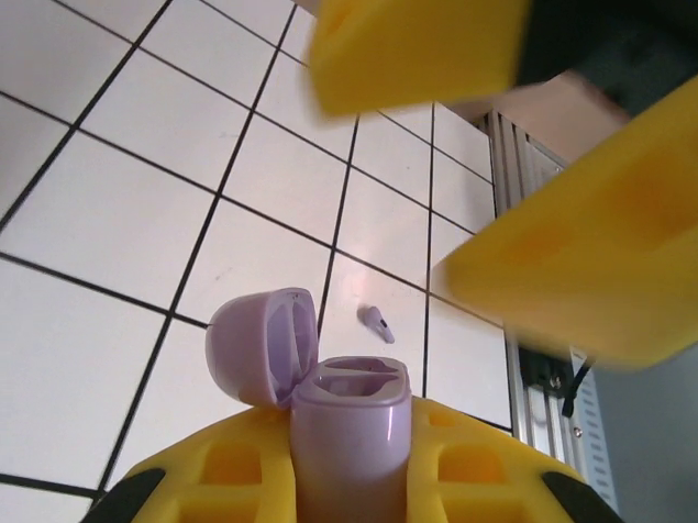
i need the depth for the lilac charging case at 351,421
A. 25.1 centimeters
B. 6.3 centimeters
C. 15.8 centimeters
D. 10.0 centimeters
-> B
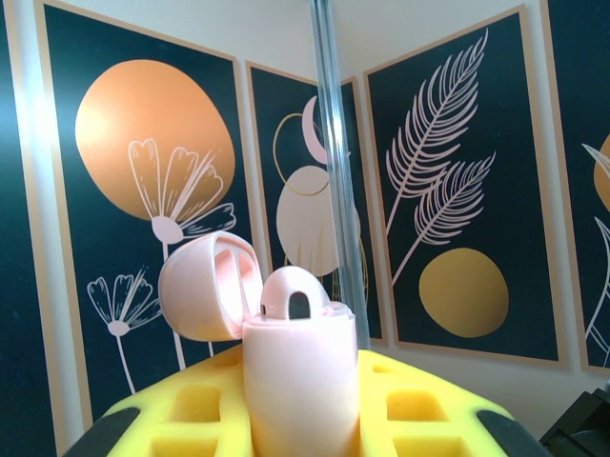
i need the depth for the lid at 205,286
A. 21.3 centimeters
B. 4.1 centimeters
C. 12.3 centimeters
D. 7.1 centimeters
-> D
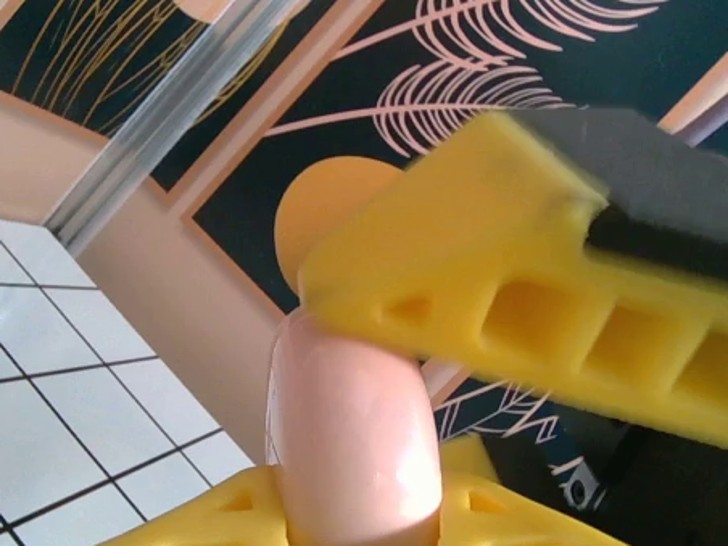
i need the depth for the pink charging case at 351,448
A. 7.4 centimeters
B. 11.9 centimeters
-> A
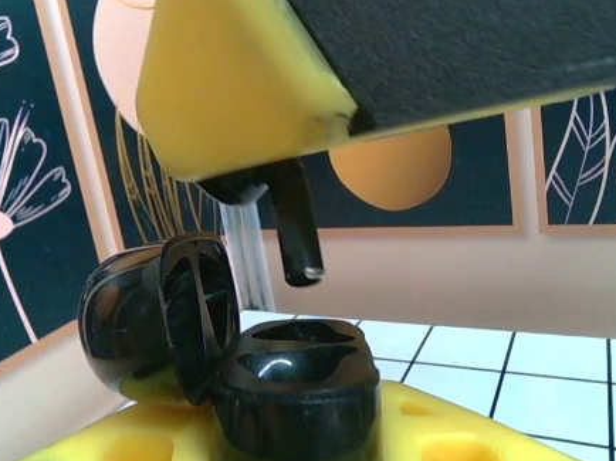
i need the depth for the black charging case at 297,393
A. 4.0 centimeters
B. 2.6 centimeters
C. 6.2 centimeters
-> C
